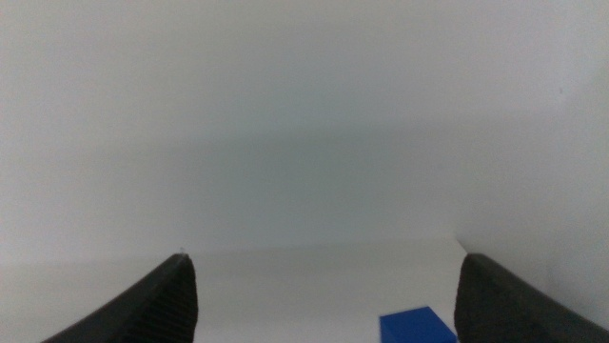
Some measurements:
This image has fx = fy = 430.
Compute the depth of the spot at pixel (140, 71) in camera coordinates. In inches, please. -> 23.8 inches
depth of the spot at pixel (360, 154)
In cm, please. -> 63.7 centimeters
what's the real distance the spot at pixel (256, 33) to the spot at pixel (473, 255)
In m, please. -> 0.534 meters
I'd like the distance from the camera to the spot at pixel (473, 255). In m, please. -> 0.113 meters
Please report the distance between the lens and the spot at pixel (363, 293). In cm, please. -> 52.9 centimeters
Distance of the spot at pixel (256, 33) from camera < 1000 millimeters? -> yes
